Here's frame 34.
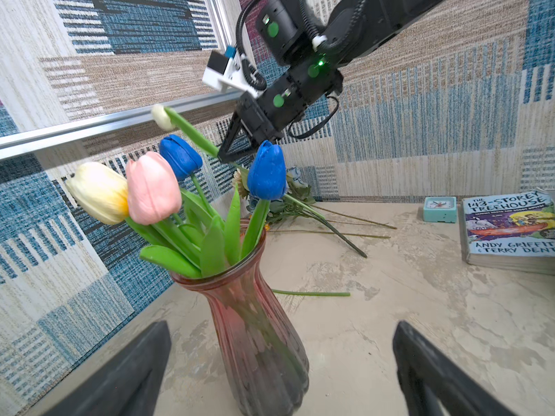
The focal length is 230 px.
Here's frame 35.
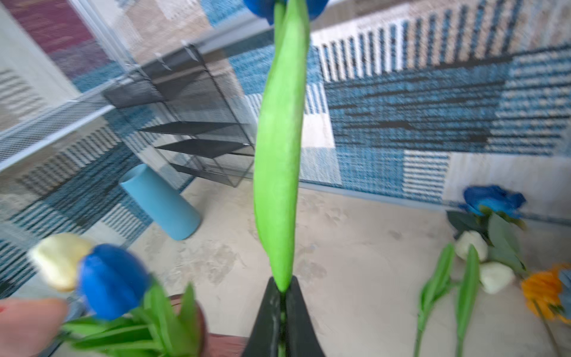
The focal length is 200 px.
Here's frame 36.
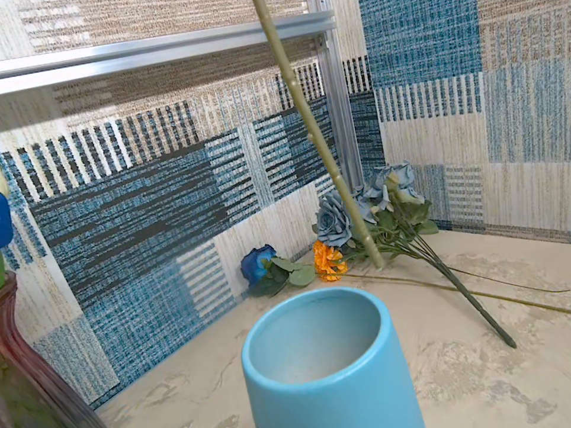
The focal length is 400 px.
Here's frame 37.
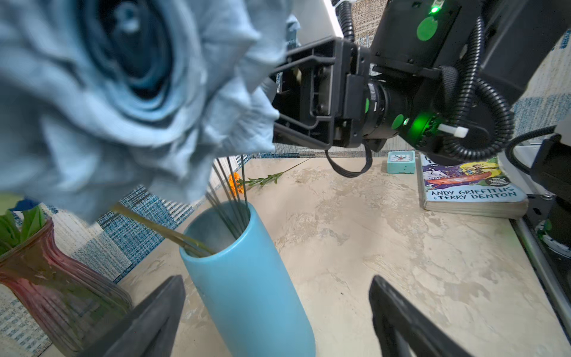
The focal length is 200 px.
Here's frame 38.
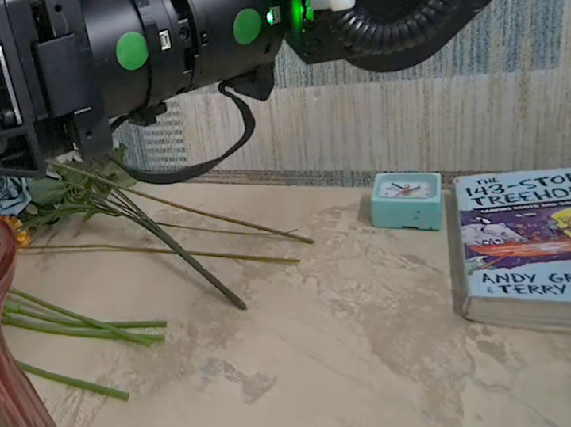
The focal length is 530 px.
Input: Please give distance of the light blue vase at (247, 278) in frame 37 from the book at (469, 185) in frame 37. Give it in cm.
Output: 46.0 centimeters.
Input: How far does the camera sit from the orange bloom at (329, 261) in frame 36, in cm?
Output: 64.7 centimeters.
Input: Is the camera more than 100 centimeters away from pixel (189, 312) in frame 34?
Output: No.
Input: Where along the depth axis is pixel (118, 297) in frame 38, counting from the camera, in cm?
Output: 53.6 centimeters.
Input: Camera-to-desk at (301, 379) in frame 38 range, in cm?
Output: 44.8 centimeters.
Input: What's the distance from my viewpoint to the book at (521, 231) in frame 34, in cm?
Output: 39.7 centimeters.
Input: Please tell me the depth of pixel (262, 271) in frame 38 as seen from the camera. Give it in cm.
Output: 56.7 centimeters.
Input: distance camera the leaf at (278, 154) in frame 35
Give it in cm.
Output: 6.6 centimeters.
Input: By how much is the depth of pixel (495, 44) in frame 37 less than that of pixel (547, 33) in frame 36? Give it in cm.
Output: 36.7 centimeters.
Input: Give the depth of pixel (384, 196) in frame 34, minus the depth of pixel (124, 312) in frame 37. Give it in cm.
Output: 33.9 centimeters.
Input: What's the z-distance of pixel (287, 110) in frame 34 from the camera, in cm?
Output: 32.4 centimeters.
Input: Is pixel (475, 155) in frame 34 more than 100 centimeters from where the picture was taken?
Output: No.
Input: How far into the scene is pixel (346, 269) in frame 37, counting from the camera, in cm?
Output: 34.0 centimeters.
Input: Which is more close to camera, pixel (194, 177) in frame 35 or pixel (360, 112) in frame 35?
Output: Pixel (360, 112) in frame 35.
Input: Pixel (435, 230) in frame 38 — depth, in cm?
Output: 61.3 centimeters.
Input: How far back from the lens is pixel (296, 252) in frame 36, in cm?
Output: 80.3 centimeters.
